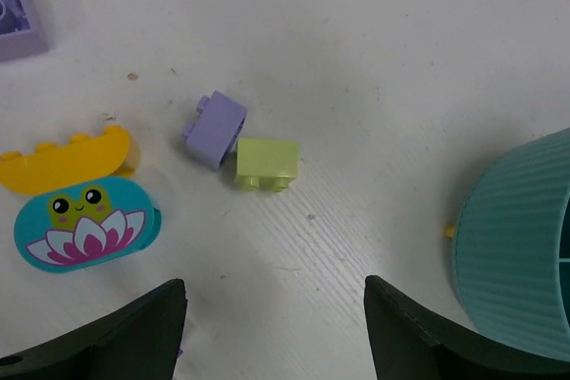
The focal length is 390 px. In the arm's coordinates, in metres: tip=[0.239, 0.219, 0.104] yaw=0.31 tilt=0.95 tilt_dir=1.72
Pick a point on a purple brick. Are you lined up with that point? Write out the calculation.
Purple brick: at (211, 136)
Spot straight below the gripper: (250, 277)
Offset right in the image ≈ -0.023 m
Offset up in the image ≈ 0.072 m
Image right, in the arm's axes = (cos(yaw), sin(yaw)) = (cos(0.31), sin(0.31)) = (0.952, 0.305)
Image up, in the arm's axes = (-sin(yaw), cos(yaw)) = (-0.305, 0.952)
Move = offset right * image right + offset up * image up = -0.023 * (0.952, 0.305) + 0.072 * (-0.305, 0.952) = (-0.044, 0.062) m
New position = tip + move = (0.239, 0.219) + (-0.044, 0.062) = (0.195, 0.281) m
Length of the move = sqrt((-0.044)^2 + 0.062^2) = 0.076 m
Lined up (within 0.02 m)? 0.076 >= 0.02, so no
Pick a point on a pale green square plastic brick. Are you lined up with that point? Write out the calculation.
Pale green square plastic brick: at (265, 161)
Spot straight below the gripper: (250, 277)
Offset right in the image ≈ 0.005 m
Offset up in the image ≈ 0.060 m
Image right, in the arm's axes = (cos(yaw), sin(yaw)) = (cos(0.31), sin(0.31)) = (0.952, 0.305)
Image up, in the arm's axes = (-sin(yaw), cos(yaw)) = (-0.305, 0.952)
Move = offset right * image right + offset up * image up = 0.005 * (0.952, 0.305) + 0.060 * (-0.305, 0.952) = (-0.014, 0.059) m
New position = tip + move = (0.239, 0.219) + (-0.014, 0.059) = (0.225, 0.278) m
Length of the move = sqrt((-0.014)^2 + 0.059^2) = 0.061 m
Lined up (within 0.02 m)? 0.061 >= 0.02, so no
